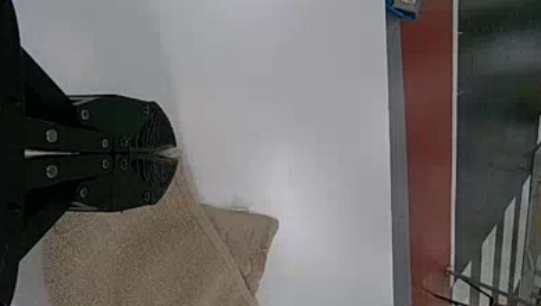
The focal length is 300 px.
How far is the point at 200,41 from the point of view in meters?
0.273

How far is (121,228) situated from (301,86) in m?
0.234

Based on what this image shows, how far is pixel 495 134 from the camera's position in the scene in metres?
3.591

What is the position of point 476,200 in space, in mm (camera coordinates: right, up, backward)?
(2394, -559, -3423)

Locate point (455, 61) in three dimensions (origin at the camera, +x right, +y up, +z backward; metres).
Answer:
(1.597, 0.787, -2.546)

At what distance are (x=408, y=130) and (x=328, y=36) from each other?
2.021 m

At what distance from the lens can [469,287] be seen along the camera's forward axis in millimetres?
3625

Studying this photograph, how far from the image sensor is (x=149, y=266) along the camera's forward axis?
25.8 centimetres

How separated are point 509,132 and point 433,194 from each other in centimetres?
236.9

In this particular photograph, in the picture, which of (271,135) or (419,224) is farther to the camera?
(419,224)

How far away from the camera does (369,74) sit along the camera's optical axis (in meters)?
0.424

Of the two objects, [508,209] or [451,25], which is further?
[508,209]

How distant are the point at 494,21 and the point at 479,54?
520 millimetres

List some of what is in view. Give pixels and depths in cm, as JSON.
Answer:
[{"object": "cloth", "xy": [149, 264], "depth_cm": 25.8}]

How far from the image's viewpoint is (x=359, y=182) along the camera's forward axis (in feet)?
1.453

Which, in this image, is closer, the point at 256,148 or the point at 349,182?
the point at 256,148

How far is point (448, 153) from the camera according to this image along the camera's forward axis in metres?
2.704

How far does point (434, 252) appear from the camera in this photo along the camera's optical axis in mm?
2800
